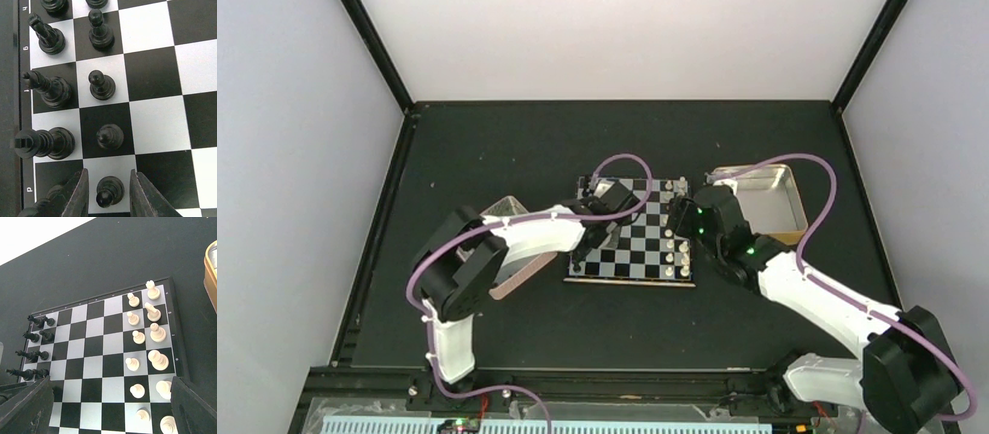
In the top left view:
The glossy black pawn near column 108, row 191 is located 0.9 inches from the end effector's fingertips.
